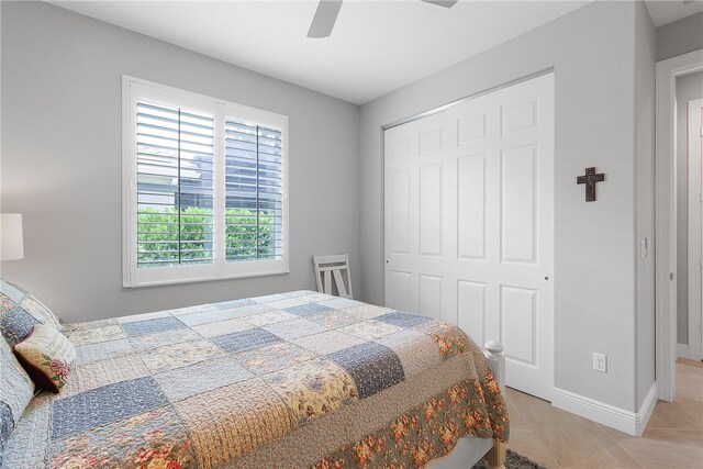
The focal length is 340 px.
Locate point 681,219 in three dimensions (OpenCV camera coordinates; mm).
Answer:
(3089, -144, 3162)

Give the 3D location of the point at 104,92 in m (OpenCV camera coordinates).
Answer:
(-1.75, -1.01, 2.40)

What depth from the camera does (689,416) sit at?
88.0 inches

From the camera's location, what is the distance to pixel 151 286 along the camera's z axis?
259cm

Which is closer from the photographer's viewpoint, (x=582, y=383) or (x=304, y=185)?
(x=582, y=383)

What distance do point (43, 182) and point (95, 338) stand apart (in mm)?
1279

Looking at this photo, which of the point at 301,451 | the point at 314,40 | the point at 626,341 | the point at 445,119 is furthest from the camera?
the point at 445,119

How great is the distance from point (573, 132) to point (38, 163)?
3528 millimetres

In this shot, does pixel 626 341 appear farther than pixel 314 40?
No

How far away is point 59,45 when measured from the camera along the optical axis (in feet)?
7.32

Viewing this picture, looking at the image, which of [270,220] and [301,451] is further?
[270,220]

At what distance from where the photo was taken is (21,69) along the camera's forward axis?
210 cm

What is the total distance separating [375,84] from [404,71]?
37 centimetres

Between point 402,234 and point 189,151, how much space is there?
216 cm

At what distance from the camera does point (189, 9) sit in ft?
7.41

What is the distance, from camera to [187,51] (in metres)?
2.78

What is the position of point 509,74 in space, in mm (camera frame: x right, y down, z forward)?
(1241, -1263, 2660)

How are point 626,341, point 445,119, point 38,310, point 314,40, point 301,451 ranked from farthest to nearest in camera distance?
point 445,119
point 314,40
point 626,341
point 38,310
point 301,451

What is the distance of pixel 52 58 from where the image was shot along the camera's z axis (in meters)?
2.21

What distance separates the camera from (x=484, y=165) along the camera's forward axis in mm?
2852

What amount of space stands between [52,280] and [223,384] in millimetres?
1905

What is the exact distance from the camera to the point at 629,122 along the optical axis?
6.77ft

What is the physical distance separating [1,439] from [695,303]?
15.0 ft
